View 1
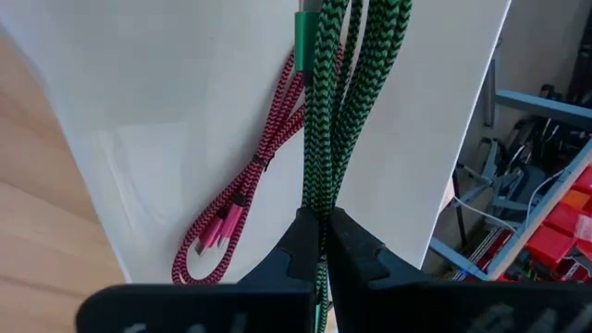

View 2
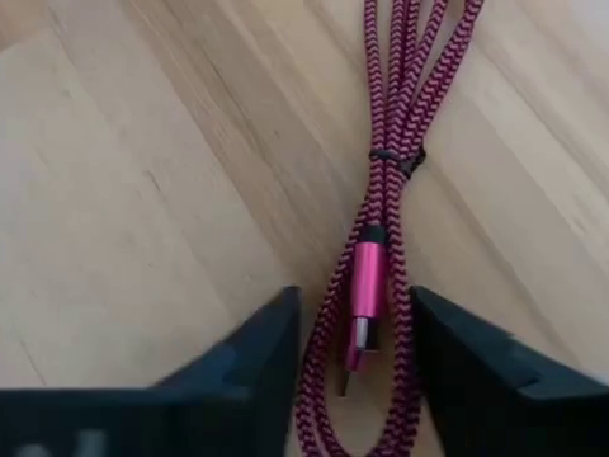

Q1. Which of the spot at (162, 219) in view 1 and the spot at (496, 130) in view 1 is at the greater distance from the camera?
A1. the spot at (496, 130) in view 1

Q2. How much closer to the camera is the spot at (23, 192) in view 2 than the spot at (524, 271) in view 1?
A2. 1.357 m

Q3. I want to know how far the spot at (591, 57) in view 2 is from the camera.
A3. ~0.127 m

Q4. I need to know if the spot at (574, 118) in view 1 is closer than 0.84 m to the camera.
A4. no

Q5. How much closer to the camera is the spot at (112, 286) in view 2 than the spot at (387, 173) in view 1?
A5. 0.057 m

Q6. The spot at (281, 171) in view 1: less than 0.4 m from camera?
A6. yes

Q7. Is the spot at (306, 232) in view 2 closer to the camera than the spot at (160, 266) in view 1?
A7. yes

